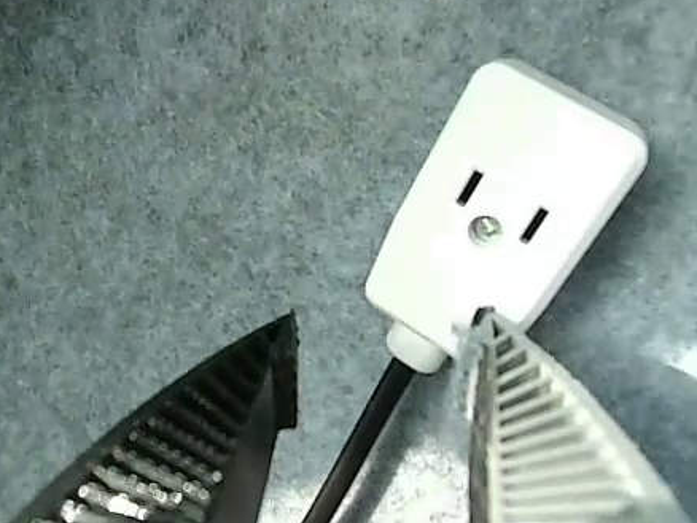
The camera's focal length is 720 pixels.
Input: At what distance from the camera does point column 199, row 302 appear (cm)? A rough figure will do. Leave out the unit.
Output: 14
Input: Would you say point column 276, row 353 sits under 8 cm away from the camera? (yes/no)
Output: No
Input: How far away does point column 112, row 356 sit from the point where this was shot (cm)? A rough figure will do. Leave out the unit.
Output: 15
